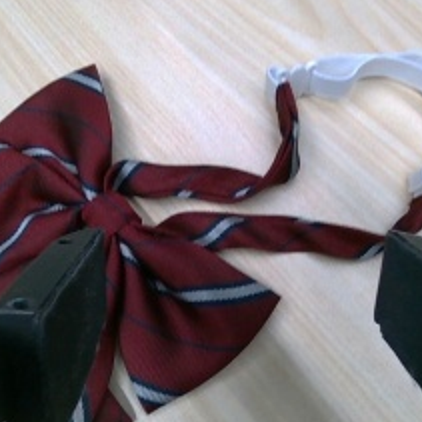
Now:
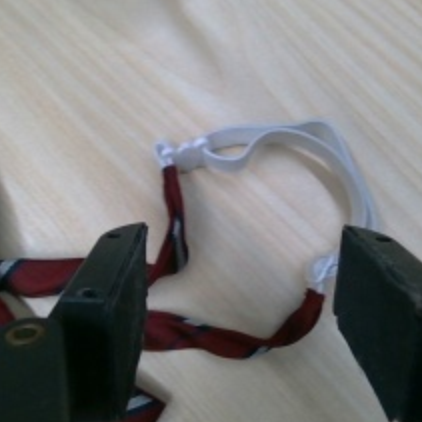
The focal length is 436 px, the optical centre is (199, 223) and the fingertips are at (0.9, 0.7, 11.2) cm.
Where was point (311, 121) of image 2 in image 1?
[408, 54]
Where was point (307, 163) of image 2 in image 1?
[402, 94]
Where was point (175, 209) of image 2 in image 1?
[289, 120]
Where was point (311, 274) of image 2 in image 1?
[418, 181]
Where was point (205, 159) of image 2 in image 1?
[312, 84]
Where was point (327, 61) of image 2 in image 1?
[416, 13]
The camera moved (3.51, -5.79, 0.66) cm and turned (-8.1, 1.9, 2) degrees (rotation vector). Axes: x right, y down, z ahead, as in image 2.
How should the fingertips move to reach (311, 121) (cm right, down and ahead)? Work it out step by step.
Match in image 1: (408, 54)
Lens distortion: small
With the camera's turn undone = (408, 54) rotated by (8.1, -1.9, -2) degrees = (397, -26)
Parallax in y = -26 - 121 = -147 px
Pixels from centre = -26 - 223 = -249 px
Depth = (focal length * move down - pixels from centre * move ahead) / parallax = (436 * (-5.79) - (-249) * 0.66) / (-147) = (-2524.44 - (-164.34)) / (-147) = -2360.1 / (-147) = 16.1 cm
Right of the camera = (x - centre x) * depth / focal length = (311 - 199) * 16.1 / 436 = 4.1 cm
Down from the camera = (y - centre y) * depth / focal length = (121 - 223) * 16.1 / 436 = -3.8 cm
From the fingertips = (right, down, depth) - fingertips = (4.1, -3.8, 16.1) - (0.9, 0.7, 11.2) = (3.2, -4.5, 4.9) cm
Between the fingers? no
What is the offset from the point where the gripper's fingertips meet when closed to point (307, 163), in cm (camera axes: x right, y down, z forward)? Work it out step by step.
Match in image 1: (402, 94)
Lens distortion: small
With the camera's turn undone = (402, 94) rotated by (8.1, -1.9, -2) degrees = (389, 19)
Parallax in y = 19 - 163 = -144 px
Pixels from centre = 19 - 223 = -204 px
Depth = (focal length * move down - pixels from centre * move ahead) / parallax = (436 * (-5.79) - (-204) * 0.66) / (-144) = (-2524.44 - (-134.64)) / (-144) = -2389.8 / (-144) = 16.6 cm
Right of the camera = (x - centre x) * depth / focal length = (307 - 199) * 16.6 / 436 = 4.1 cm
Down from the camera = (y - centre y) * depth / focal length = (163 - 223) * 16.6 / 436 = -2.3 cm
From the fingertips = (right, down, depth) - fingertips = (4.1, -2.3, 16.6) - (0.9, 0.7, 11.2) = (3.2, -3.0, 5.4) cm
Between the fingers? no
